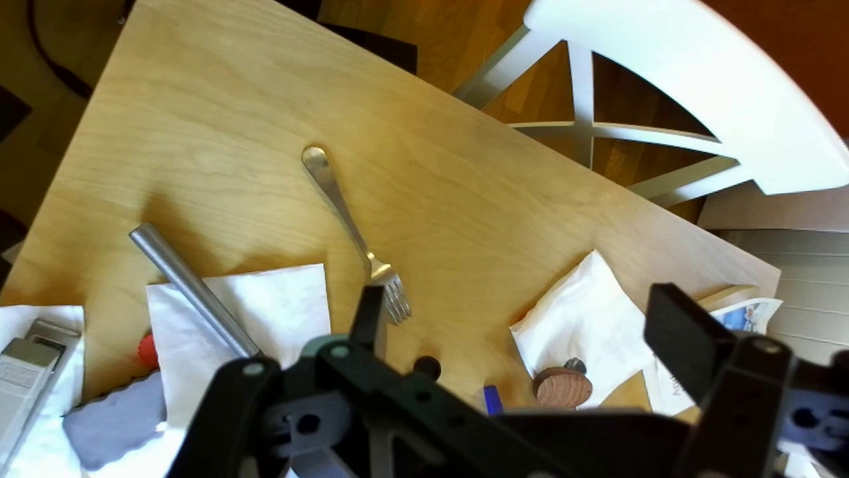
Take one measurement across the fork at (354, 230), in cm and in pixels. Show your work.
True size ≈ 20.5 cm
Edge pixels: (306, 148), (406, 318)
Size in pixels = √((406 − 306)² + (318 − 148)²) = 197 px
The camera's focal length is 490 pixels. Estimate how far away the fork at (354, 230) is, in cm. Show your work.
Distance from the camera = focal length × true size ÷ size in pixels = 490 × 20.5 ÷ 197 = 51.0 cm
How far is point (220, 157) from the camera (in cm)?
46.2
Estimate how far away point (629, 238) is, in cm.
63.3
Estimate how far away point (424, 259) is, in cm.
53.6
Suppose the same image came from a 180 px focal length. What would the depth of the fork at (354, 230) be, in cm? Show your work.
Distance from the camera = focal length × true size ÷ size in pixels = 180 × 20.5 ÷ 197 = 18.7 cm
